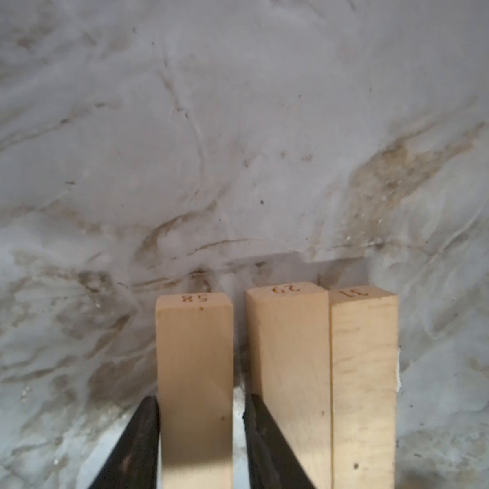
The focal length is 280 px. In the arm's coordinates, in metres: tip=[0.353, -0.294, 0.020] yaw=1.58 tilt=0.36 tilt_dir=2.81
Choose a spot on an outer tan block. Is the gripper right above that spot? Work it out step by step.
Outer tan block: pixel (194, 360)
Where the gripper would land: (202, 417)
Error right in the picture ~ -0.004 m
Error up in the picture ~ 0.021 m
Picture right, in the arm's axes = (cos(yaw), sin(yaw)) = (cos(1.58), sin(1.58)) = (-0.009, 1.000)
Picture up, in the arm's axes = (-sin(yaw), cos(yaw)) = (-1.000, -0.009)
Move = error right * picture right + error up * picture up = -0.004 * (-0.009, 1.000) + 0.021 * (-1.000, -0.009) = (-0.021, -0.004) m
Target = tip + move = (0.353, -0.294) + (-0.021, -0.004) = (0.332, -0.298) m
Length of the move = sqrt((-0.021)**2 + (-0.004)**2) = 0.021 m
Lined up (within 0.02 m)? 0.021 >= 0.02, so no
